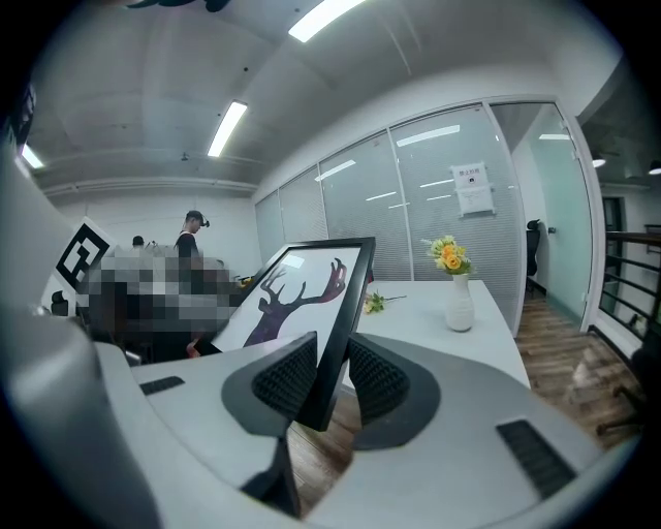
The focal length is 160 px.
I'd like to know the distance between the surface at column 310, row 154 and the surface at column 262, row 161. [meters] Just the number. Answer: 1.48
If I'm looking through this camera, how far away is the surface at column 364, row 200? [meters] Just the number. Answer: 1.75
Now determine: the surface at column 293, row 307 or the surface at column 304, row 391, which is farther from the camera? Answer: surface at column 293, row 307
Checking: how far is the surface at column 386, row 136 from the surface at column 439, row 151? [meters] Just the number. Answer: 0.61
